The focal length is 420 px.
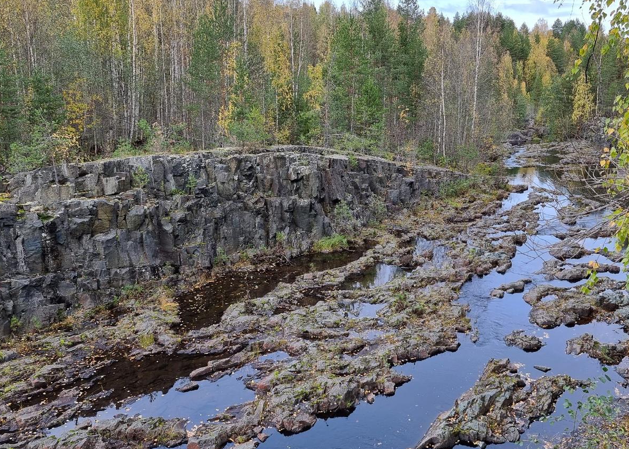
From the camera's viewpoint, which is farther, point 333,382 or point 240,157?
point 240,157

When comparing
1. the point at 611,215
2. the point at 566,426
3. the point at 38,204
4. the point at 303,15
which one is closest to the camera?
the point at 611,215

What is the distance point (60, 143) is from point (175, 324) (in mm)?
14795

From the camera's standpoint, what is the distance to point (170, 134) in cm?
3613

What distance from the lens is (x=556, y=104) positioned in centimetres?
6738

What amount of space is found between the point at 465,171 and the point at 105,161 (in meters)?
39.2

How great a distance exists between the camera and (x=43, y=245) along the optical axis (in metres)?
20.5

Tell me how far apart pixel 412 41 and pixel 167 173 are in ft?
125

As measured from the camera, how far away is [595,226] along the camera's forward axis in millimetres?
4686

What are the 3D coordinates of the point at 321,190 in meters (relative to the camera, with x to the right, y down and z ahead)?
(0.55, -2.66, 33.04)

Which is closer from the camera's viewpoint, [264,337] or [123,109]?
[264,337]

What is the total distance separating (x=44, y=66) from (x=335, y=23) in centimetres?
3764

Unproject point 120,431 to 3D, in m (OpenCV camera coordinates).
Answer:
(-5.85, 6.24, 12.52)

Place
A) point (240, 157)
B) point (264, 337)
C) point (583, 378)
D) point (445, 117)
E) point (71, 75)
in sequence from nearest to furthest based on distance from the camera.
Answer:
point (583, 378) < point (264, 337) < point (240, 157) < point (71, 75) < point (445, 117)

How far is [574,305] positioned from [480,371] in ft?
24.1

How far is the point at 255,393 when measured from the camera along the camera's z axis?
1465 centimetres

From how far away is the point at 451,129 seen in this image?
2145 inches

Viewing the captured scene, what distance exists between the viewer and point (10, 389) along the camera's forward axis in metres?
14.7

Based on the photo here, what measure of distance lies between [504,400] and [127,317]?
1656cm

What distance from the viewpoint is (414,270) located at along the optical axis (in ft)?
84.9

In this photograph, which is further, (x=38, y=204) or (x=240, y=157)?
(x=240, y=157)

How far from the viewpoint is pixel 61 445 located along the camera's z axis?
11992 millimetres

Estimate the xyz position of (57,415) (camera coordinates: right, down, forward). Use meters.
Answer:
(-8.43, 6.25, 13.60)
